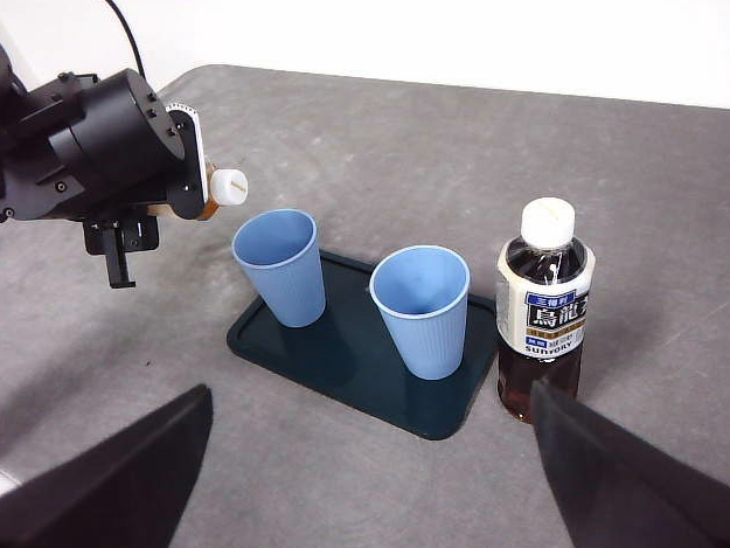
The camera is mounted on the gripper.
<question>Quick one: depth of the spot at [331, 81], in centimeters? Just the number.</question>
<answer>93.7</answer>
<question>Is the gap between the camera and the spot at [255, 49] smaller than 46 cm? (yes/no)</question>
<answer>no</answer>
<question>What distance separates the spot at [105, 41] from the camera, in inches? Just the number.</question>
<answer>45.9</answer>
